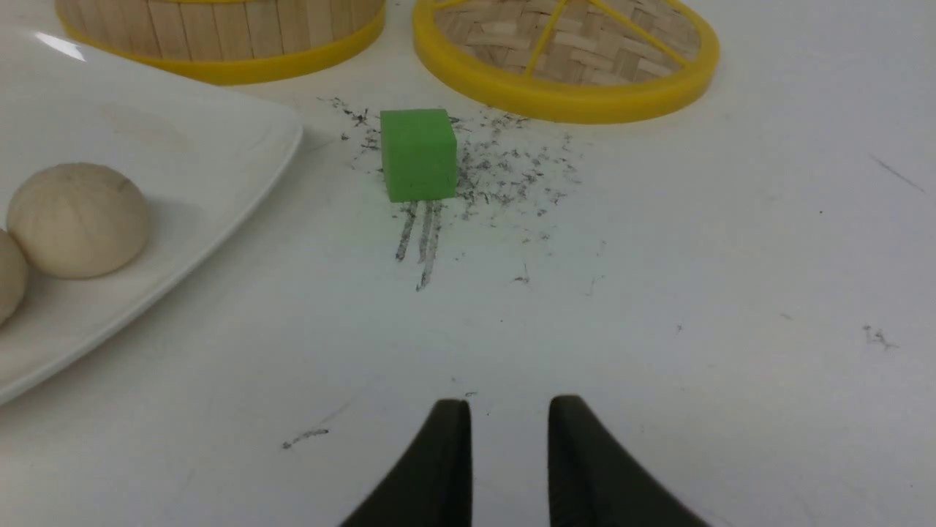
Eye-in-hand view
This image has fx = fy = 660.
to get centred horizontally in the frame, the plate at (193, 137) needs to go right.
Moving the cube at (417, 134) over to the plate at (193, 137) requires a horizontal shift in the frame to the left.
